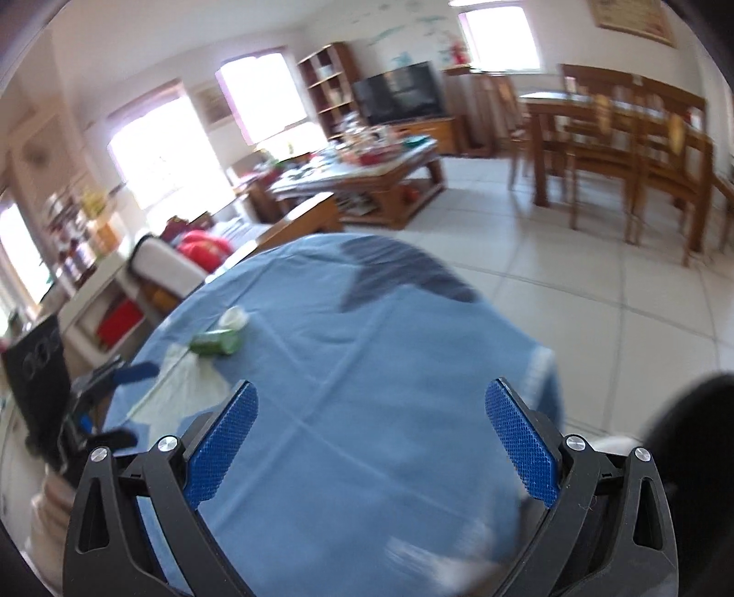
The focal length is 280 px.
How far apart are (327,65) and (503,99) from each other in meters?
2.92

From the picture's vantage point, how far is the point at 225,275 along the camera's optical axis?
1.590 ft

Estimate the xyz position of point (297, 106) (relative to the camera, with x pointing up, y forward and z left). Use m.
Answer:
(3.069, 3.442, 1.068)

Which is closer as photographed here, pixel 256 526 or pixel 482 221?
pixel 256 526

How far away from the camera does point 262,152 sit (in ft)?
10.41

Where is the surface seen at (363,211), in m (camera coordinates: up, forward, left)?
(0.763, 2.148, 0.029)

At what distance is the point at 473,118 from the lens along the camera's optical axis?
2.59 metres

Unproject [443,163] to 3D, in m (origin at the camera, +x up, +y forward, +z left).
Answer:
(1.589, 2.759, -0.835)

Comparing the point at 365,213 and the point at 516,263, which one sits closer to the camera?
the point at 516,263

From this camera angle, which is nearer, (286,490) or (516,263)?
(286,490)

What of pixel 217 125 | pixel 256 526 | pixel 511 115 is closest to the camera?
pixel 256 526

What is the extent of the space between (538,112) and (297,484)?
2.02m

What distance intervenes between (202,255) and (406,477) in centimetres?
122.6

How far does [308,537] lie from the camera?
0.477 feet

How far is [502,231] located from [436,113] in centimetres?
218.8

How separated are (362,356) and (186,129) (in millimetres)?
3850

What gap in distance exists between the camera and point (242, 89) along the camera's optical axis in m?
2.75

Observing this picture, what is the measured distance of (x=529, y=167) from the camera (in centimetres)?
205.9

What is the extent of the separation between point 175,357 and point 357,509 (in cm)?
36.2

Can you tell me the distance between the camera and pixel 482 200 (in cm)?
193.3

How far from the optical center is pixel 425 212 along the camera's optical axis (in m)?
2.03

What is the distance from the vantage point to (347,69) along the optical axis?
295.3cm

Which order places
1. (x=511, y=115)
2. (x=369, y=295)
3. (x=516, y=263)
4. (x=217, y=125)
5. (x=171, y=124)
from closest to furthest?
1. (x=369, y=295)
2. (x=516, y=263)
3. (x=511, y=115)
4. (x=171, y=124)
5. (x=217, y=125)
